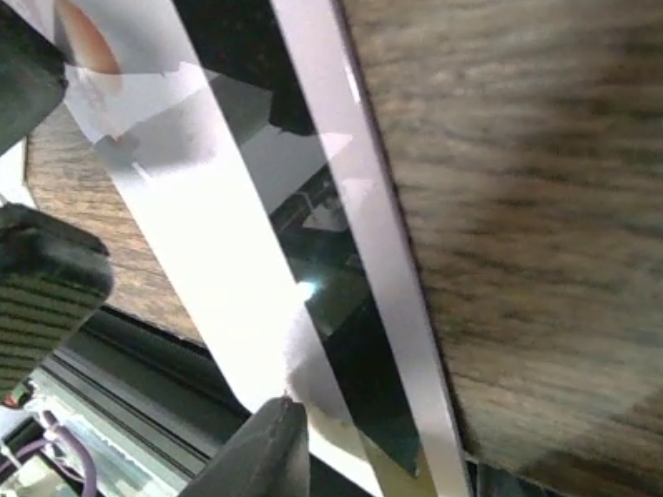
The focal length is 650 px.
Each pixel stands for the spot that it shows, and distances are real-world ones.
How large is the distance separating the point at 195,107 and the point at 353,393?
0.041 meters

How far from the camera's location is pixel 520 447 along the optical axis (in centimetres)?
6.3

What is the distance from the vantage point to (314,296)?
0.231ft

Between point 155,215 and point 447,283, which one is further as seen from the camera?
point 155,215

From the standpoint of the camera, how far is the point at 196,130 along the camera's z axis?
0.064 metres

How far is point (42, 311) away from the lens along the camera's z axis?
0.208ft

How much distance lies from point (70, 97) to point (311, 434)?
60 mm

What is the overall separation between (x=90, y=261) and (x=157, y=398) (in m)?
0.127

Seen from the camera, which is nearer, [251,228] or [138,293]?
[251,228]

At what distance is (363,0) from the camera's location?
0.122ft

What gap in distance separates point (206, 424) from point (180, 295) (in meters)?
0.073

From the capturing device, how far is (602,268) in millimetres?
39

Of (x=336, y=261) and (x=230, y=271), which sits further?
(x=230, y=271)

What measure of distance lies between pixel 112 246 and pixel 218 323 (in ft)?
0.088

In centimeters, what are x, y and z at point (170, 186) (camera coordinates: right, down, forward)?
(-1.9, -0.7, 7.8)

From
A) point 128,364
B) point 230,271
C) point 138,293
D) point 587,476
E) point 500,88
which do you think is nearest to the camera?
point 500,88

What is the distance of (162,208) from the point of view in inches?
3.34

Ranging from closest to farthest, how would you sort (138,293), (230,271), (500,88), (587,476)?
(500,88), (587,476), (230,271), (138,293)

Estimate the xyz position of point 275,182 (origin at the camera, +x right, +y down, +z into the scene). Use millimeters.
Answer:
(-5, -6, 59)

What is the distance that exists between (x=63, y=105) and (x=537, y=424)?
0.223ft

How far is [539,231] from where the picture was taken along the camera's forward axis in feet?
0.133

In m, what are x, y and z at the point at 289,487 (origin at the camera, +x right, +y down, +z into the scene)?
(-0.005, 0.032, 0.089)

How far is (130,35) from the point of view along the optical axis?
6.1cm
